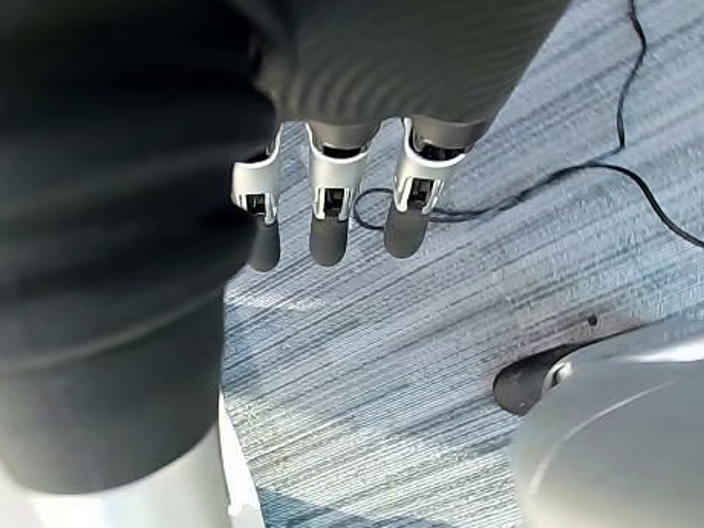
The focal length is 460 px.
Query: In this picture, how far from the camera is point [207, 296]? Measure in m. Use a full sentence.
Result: In camera coordinates, point [207, 296] has a depth of 0.064 m.
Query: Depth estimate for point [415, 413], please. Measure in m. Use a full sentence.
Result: Measured from the camera, point [415, 413] is 0.582 m away.
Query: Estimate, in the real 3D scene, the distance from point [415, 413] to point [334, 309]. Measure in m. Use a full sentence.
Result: The segment joining point [415, 413] and point [334, 309] has a length of 0.172 m.
